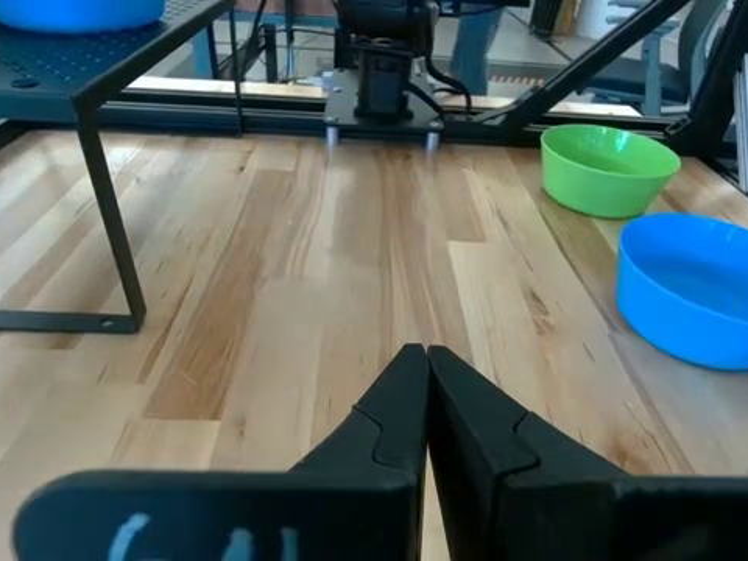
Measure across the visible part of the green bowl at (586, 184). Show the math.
True size ≈ 10.1 cm
Opposite edges: (543, 160), (665, 184)
Size in pixels = sqrt((665 - 543)^2 + (184 - 160)^2) = 124 px
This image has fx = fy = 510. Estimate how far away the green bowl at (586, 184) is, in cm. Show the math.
Distance from the camera = focal length * true size / size in pixels = 510 * 10.1 / 124 = 41.5 cm
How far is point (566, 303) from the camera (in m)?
0.34
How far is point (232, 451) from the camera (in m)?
0.23
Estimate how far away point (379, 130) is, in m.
0.53
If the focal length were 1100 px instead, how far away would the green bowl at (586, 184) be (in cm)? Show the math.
Distance from the camera = focal length * true size / size in pixels = 1100 * 10.1 / 124 = 89.6 cm
